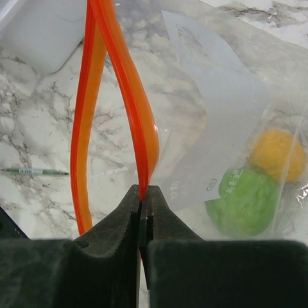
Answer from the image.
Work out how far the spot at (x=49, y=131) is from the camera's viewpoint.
465 mm.
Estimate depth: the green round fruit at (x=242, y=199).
295 mm.
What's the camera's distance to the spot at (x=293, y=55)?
349 mm.
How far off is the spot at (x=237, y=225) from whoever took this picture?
299 mm.
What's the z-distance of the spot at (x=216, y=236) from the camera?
323 mm.
